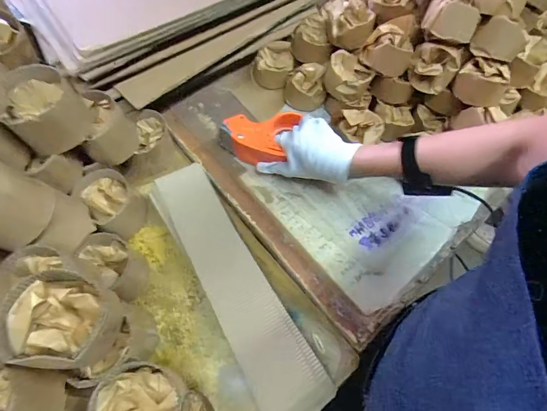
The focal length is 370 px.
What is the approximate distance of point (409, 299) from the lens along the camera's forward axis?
55.4 centimetres

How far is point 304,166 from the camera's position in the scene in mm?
567

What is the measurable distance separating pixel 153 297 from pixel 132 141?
0.233 m

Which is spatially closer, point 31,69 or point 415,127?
point 31,69

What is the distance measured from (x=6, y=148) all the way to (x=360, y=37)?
1.784 ft

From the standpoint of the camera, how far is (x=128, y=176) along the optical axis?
592 mm

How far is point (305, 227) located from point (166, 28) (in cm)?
37.0

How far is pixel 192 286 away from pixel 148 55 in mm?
358

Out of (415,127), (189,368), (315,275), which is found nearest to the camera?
(189,368)

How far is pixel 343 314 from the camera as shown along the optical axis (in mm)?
539

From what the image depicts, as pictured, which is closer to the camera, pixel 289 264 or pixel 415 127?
pixel 289 264

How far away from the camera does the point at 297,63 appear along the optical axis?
698 millimetres

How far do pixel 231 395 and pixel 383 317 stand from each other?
0.757 feet

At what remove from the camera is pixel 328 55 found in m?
0.672

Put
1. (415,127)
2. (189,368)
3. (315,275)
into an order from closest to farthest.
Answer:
(189,368)
(315,275)
(415,127)

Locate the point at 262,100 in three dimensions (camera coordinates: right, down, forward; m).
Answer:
(-0.023, -0.217, 0.739)

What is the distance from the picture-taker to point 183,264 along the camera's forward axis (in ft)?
1.860

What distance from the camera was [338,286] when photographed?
1.823 ft

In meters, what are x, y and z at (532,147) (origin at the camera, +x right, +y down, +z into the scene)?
(0.263, -0.059, 0.367)

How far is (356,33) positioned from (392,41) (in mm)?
64

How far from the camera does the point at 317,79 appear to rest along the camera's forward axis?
26.30 inches

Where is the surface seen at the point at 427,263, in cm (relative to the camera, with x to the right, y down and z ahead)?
(23.8, 8.7, 57.8)

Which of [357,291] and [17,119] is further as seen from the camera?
[357,291]
